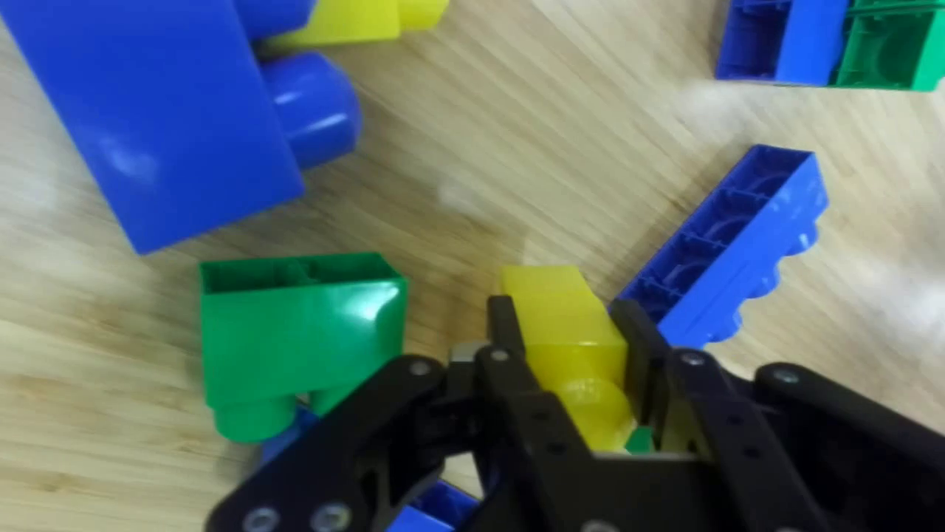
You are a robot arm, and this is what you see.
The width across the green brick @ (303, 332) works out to 60 mm.
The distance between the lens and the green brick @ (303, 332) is 167 mm.
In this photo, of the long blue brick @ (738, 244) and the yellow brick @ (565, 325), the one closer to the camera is the yellow brick.
